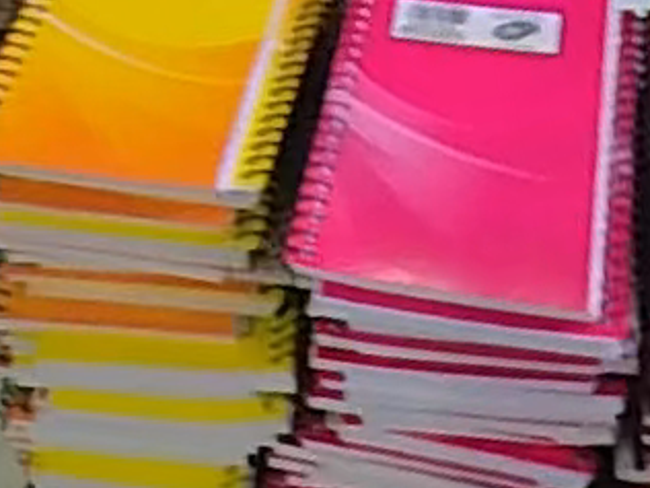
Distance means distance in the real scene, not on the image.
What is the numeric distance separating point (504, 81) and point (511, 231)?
60mm

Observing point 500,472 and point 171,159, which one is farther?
point 500,472

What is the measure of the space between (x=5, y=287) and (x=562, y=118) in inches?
7.11

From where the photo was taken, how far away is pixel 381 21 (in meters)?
0.432

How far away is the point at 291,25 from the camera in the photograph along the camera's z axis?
44.1 cm

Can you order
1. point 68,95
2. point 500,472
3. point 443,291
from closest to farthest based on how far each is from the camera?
point 443,291 < point 68,95 < point 500,472

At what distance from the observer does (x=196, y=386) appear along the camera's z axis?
0.445 m

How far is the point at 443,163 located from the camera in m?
0.391

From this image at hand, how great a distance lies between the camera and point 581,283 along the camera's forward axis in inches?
14.53

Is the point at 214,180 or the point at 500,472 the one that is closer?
the point at 214,180

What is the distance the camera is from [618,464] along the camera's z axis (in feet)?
1.487

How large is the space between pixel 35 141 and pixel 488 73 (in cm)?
13.7

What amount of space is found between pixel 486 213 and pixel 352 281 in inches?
1.68

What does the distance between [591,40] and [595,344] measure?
10.6cm

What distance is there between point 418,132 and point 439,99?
0.64 inches

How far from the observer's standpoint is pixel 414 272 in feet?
1.210

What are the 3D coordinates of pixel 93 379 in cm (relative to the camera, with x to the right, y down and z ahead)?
(-7.7, 4.5, 45.0)

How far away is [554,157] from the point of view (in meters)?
0.392

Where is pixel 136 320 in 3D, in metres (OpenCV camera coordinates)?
(-0.059, 0.024, 0.431)

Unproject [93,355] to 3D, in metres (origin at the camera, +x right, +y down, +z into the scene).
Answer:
(-0.075, 0.036, 0.439)

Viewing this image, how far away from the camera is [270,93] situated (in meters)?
0.417

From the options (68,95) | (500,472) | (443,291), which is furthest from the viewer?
(500,472)

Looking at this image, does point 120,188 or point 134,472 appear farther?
point 134,472
